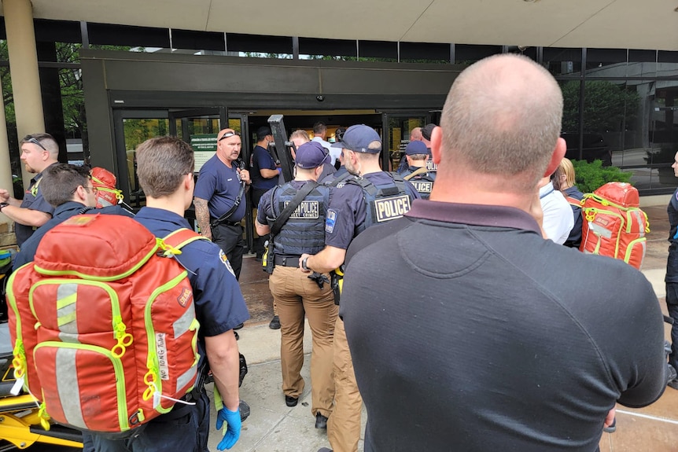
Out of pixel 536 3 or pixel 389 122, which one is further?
pixel 389 122

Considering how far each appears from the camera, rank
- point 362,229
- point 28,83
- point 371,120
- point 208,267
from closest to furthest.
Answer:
point 208,267, point 362,229, point 28,83, point 371,120

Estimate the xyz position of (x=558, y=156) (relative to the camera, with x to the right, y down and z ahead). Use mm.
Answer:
(513, -162, 1046)

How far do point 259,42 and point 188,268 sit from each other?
7.28m

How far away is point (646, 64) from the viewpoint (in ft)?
38.1

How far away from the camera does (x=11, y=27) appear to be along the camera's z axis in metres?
5.90

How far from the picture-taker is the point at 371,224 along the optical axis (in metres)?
2.89

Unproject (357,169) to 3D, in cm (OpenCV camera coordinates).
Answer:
(13, -41, 323)

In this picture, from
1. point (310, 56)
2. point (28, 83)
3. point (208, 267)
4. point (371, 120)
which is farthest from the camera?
point (371, 120)

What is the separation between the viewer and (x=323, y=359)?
10.9 feet

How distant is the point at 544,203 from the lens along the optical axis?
2838mm

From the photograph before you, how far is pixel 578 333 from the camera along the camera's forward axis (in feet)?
2.79

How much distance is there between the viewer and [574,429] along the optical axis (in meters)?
0.93

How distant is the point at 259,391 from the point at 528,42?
27.4 ft

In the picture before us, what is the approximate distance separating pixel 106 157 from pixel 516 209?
719cm

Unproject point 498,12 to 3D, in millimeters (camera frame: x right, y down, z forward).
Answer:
(2673, -3590, 7488)

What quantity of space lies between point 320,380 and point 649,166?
41.0ft

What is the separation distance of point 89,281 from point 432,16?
743 centimetres

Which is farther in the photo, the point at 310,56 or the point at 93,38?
the point at 310,56

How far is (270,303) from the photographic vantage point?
5.84m

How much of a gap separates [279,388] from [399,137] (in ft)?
20.6

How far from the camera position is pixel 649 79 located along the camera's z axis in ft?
38.4

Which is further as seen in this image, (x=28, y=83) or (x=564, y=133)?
(x=564, y=133)
